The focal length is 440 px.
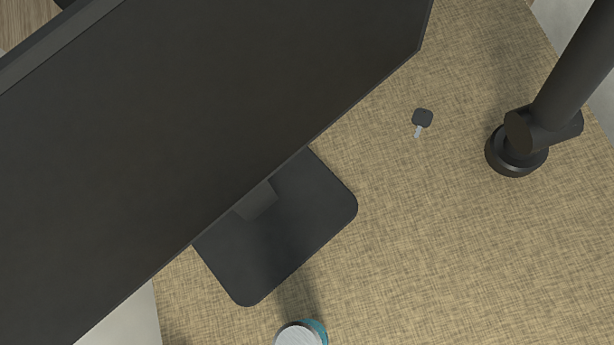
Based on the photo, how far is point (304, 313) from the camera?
1.912ft

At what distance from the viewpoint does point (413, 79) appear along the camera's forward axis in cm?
66.7

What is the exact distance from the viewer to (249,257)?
0.601 m

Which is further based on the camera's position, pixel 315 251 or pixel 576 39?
pixel 315 251

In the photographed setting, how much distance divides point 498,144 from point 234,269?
1.283 feet

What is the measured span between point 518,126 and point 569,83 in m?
0.098

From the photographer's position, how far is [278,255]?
0.598 m

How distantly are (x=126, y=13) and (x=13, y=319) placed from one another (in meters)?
0.278

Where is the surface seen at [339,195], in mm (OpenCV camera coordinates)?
(45, 32, 615)

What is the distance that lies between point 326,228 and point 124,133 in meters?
0.383

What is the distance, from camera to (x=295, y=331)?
0.450m

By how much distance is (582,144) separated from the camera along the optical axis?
2.020 ft

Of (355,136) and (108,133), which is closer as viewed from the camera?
(108,133)

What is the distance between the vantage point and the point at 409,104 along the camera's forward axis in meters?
0.656

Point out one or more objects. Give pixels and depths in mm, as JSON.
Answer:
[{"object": "monitor", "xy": [140, 143], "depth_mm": 279}, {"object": "key", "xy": [421, 119], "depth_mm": 644}]

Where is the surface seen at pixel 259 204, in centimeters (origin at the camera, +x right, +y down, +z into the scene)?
(-6.3, 4.3, 58.2)

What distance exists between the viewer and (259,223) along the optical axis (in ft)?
2.012

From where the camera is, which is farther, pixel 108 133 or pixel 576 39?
pixel 576 39
